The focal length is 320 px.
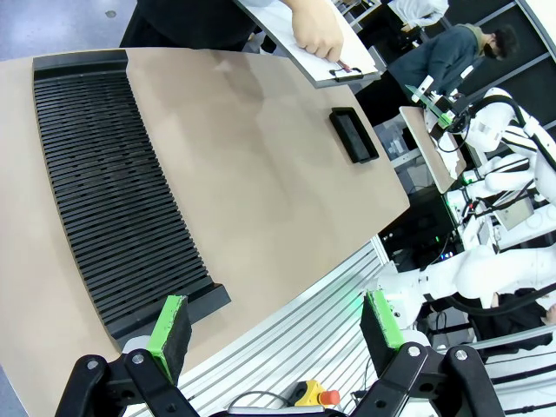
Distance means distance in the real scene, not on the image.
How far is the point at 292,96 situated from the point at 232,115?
0.811ft

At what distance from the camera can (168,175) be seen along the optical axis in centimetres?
50.9

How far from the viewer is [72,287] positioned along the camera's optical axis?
34.0 centimetres

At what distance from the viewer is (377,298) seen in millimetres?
126

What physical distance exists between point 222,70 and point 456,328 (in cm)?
285.0

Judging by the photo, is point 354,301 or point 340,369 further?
point 354,301

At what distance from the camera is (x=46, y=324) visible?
303mm

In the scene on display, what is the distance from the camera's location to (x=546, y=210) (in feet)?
8.77

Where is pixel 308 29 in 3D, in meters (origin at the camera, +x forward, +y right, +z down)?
(0.487, 0.055, -0.323)

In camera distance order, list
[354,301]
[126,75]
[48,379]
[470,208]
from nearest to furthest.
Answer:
[48,379], [126,75], [354,301], [470,208]

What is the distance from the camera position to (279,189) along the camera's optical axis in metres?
0.67

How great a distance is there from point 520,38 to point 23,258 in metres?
5.08

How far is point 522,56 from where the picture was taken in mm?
2970

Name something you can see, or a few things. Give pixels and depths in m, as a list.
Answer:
- black ribbed rack (113, 182): 0.418 m

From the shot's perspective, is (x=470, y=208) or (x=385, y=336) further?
(x=470, y=208)

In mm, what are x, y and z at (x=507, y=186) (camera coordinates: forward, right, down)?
(1580, 1423, -166)

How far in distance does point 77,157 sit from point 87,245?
132mm

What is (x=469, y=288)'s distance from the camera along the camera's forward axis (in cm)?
76.8
